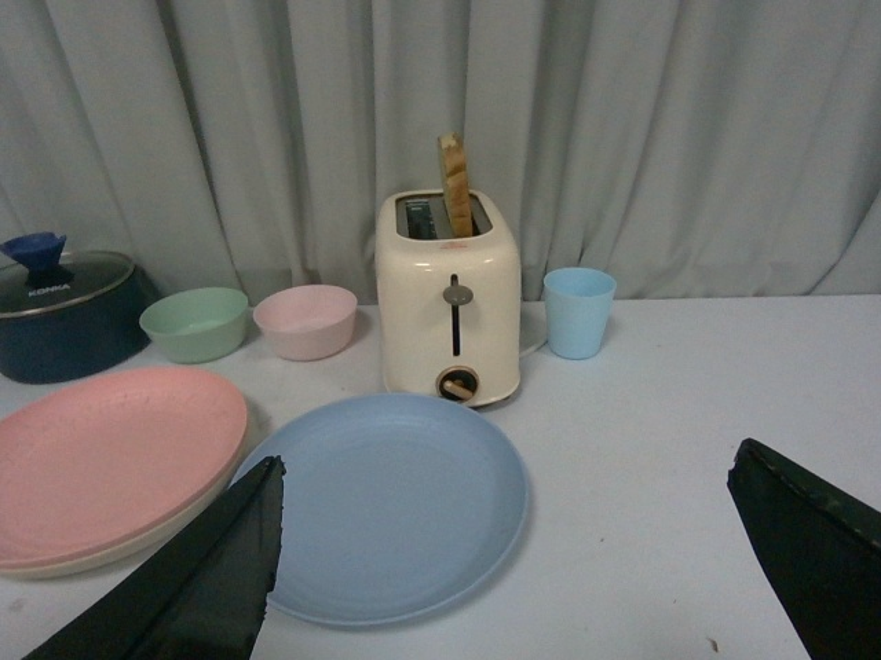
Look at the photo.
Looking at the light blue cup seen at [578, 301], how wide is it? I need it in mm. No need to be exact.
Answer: 64 mm
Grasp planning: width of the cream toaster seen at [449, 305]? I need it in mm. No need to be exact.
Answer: 124 mm
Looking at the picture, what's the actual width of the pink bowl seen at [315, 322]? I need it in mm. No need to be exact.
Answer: 111 mm
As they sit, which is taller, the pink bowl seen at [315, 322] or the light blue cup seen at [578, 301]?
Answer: The light blue cup
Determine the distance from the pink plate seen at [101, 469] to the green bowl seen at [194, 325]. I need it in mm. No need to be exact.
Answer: 243 mm
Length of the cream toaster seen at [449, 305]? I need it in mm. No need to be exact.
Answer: 176 mm
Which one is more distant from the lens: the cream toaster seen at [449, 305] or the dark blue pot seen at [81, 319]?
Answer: The dark blue pot
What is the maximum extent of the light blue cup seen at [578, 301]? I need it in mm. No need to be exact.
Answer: 103 mm
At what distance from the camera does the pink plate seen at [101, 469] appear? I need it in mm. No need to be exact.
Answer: 464 mm
